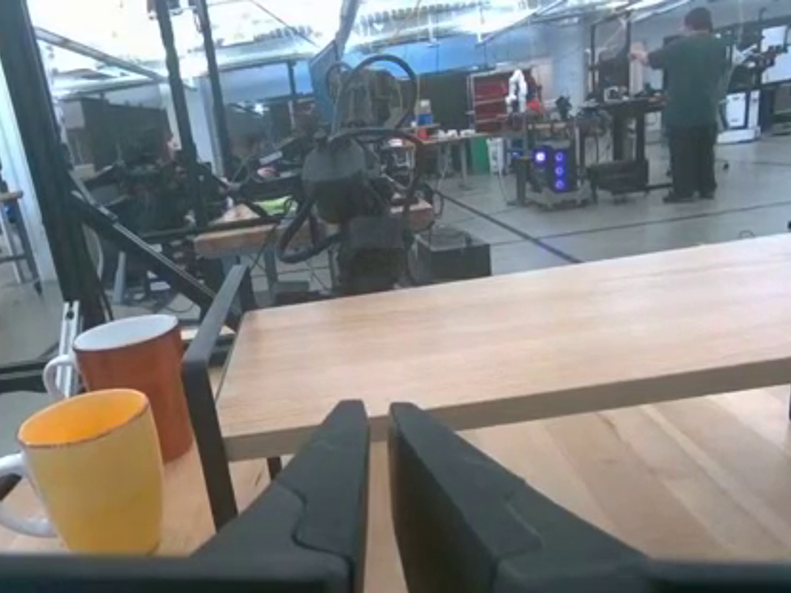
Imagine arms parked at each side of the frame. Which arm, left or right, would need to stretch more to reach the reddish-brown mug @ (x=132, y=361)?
Right.

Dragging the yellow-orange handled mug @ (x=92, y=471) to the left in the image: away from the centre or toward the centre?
Away from the centre.

